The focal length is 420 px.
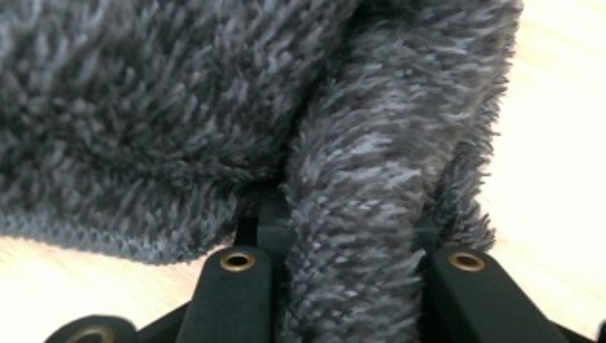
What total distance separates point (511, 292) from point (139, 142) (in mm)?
66

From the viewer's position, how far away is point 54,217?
7.4cm

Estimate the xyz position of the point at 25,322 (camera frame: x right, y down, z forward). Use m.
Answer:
(-0.103, 0.056, 0.152)

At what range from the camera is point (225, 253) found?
0.250ft

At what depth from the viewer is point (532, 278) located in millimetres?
153

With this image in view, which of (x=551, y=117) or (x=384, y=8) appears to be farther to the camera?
(x=551, y=117)

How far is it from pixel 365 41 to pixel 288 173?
2.9 centimetres

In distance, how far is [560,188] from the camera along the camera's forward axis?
16.3cm

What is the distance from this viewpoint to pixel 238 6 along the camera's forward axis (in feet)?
0.211

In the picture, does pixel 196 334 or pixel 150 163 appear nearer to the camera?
pixel 196 334

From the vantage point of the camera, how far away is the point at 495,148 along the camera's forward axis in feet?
0.553

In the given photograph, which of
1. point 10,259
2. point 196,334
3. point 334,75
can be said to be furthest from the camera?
point 10,259

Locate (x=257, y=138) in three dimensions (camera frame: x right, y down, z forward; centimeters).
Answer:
(-0.9, -0.6, 8.0)

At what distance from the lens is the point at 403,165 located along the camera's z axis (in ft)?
0.238

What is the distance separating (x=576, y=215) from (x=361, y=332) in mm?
130

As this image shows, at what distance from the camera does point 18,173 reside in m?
0.068

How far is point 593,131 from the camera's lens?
6.68 inches

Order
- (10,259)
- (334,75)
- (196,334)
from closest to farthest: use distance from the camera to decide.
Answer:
(196,334), (334,75), (10,259)

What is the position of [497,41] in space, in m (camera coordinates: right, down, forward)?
(0.034, -0.023, 0.073)

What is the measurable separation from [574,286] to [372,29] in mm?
133

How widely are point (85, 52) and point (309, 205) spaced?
0.044 m

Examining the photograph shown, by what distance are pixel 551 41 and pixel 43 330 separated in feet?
0.775

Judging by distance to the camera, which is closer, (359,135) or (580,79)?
(359,135)
